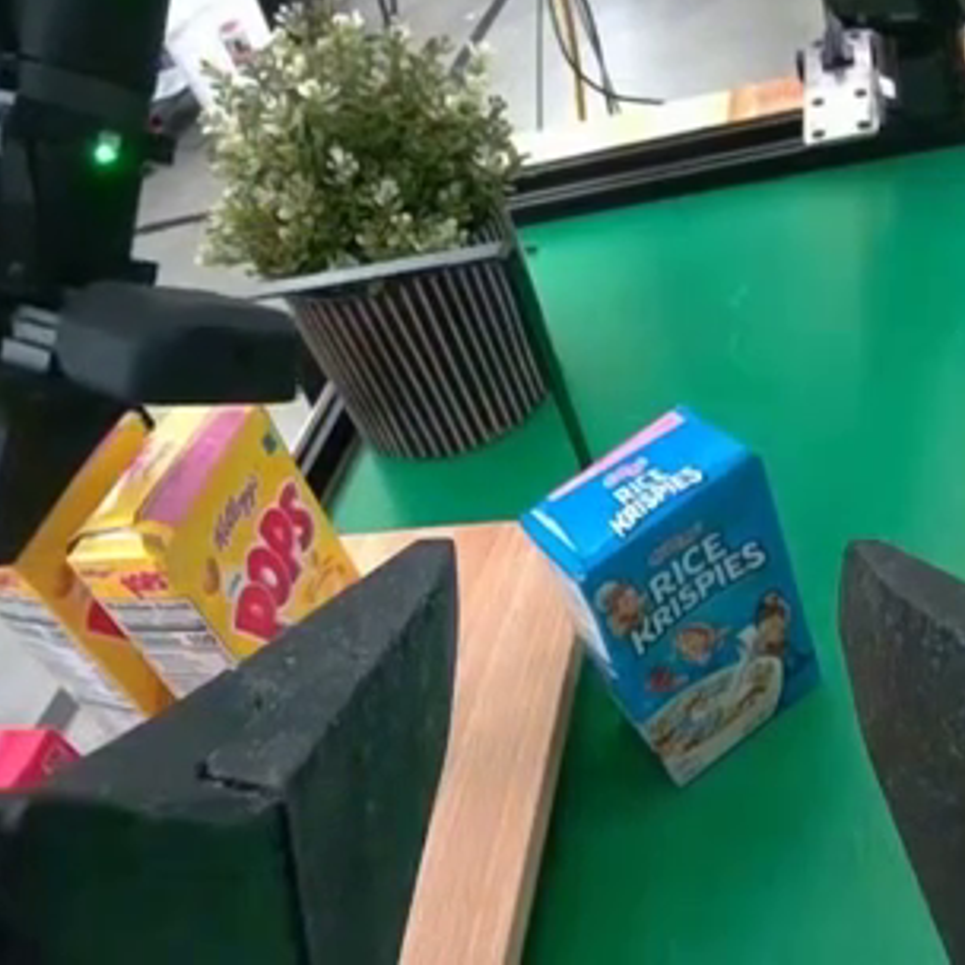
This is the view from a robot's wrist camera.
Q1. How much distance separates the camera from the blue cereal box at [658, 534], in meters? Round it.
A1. about 0.32 m

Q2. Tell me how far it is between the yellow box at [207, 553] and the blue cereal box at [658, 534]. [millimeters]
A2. about 145 mm

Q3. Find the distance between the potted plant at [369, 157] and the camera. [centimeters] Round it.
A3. about 49 cm

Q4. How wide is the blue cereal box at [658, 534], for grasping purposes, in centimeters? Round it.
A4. about 8 cm

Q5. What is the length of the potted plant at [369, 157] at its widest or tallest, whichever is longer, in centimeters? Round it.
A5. about 23 cm

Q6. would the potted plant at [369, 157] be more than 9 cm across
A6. yep

